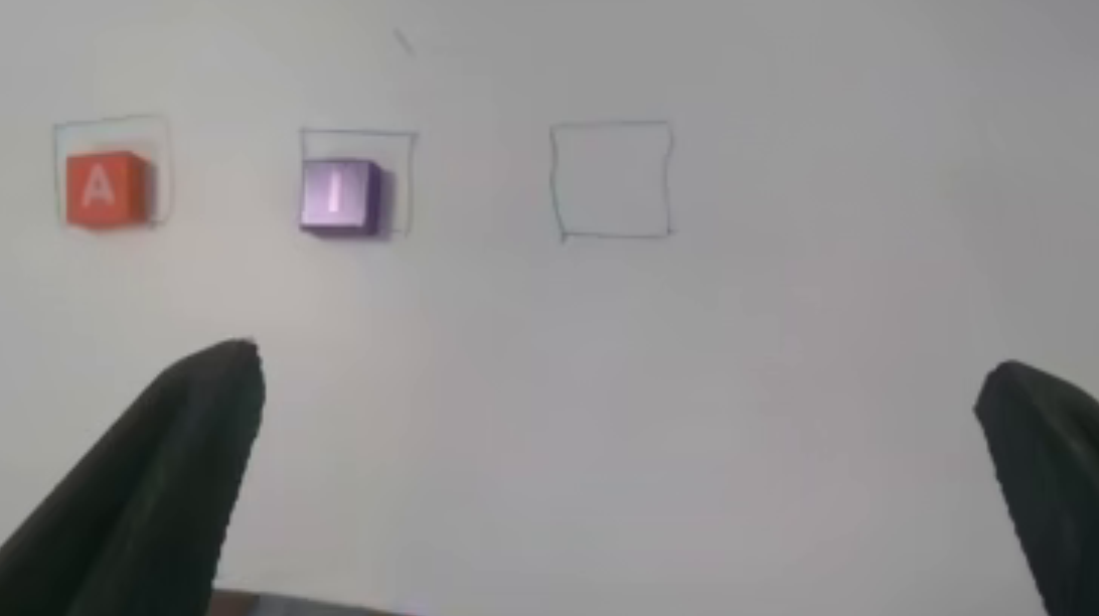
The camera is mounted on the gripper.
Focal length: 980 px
Query: The block seen at (110, 176) or the square seen at (605, 155), which one is longer in real life?
Result: the square
Query: What horizontal direction, left or right, takes the square seen at (605, 155) to the block seen at (110, 176) in this picture?
Result: left
